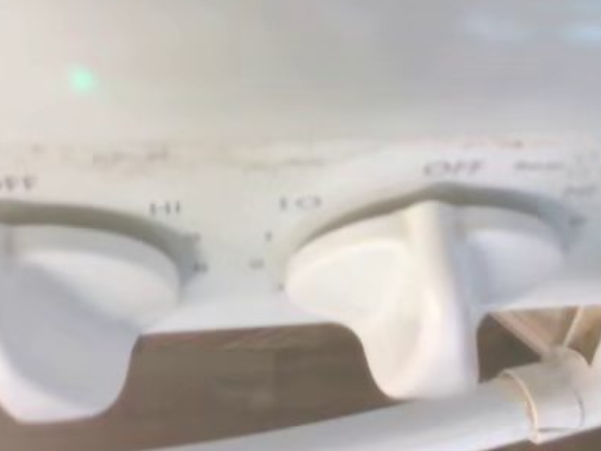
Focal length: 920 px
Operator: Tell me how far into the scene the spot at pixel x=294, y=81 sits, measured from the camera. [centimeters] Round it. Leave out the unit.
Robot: 12
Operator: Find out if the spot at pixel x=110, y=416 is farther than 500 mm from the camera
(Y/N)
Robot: Y.
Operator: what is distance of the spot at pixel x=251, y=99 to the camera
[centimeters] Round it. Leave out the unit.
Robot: 12
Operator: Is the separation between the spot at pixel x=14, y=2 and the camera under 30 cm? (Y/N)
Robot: Y.
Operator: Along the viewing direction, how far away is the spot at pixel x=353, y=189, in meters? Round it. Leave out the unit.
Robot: 0.15
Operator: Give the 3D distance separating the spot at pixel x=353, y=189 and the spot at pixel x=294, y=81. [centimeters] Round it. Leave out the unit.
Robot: 3
